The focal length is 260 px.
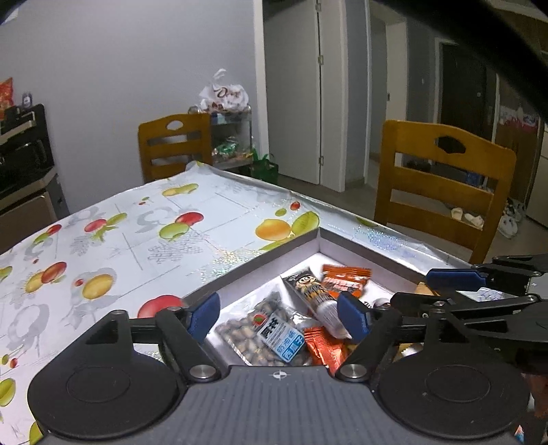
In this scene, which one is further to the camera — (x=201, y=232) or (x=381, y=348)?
(x=201, y=232)

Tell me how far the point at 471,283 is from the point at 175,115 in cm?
142.0

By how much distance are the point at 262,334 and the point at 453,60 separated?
450.4 cm

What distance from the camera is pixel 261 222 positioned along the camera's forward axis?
0.417 m

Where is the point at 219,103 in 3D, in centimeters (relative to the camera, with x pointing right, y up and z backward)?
(-33.3, 69.4, -120.3)

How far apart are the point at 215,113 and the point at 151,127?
1.211ft

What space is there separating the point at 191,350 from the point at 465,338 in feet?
0.293

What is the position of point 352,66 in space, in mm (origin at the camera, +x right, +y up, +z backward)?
(688, 1632, -2045)

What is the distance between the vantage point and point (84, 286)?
0.932ft

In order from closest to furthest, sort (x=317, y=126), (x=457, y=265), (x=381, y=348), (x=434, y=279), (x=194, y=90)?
(x=381, y=348), (x=434, y=279), (x=457, y=265), (x=194, y=90), (x=317, y=126)

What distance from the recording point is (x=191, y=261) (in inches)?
13.21

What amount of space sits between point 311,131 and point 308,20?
48.77 inches

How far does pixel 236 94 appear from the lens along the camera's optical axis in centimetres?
125.2

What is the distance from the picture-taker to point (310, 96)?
2.344 m

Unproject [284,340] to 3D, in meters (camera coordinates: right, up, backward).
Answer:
(0.002, -0.083, -0.189)

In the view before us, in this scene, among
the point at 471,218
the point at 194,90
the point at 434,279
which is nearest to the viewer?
the point at 434,279

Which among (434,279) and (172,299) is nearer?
(434,279)

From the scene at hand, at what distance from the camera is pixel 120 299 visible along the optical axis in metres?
0.269

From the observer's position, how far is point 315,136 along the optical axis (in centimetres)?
252.7

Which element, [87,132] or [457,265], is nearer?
[457,265]

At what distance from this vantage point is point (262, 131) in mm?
1709

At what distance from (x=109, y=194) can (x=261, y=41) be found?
1406 millimetres

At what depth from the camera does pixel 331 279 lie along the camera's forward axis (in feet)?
0.868
